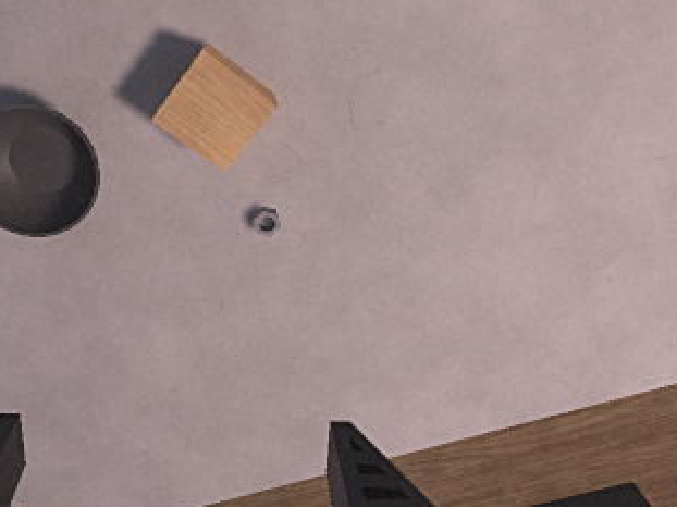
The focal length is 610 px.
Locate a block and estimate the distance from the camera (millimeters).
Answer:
(216, 107), 391 millimeters

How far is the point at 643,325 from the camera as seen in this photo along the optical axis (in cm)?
56.7

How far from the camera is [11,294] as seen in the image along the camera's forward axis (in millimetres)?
474

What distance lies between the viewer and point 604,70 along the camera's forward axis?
1.528 ft

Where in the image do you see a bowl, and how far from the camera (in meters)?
(31, 170), 0.427 meters

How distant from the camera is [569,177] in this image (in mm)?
499

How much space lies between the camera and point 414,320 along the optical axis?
53.7 centimetres

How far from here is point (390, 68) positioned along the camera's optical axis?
0.441 metres

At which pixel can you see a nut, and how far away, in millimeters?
(266,214), 465 millimeters

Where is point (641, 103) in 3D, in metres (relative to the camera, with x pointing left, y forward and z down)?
(-0.212, 0.481, -0.112)

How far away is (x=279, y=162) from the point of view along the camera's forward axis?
18.06 inches

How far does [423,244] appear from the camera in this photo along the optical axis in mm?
507
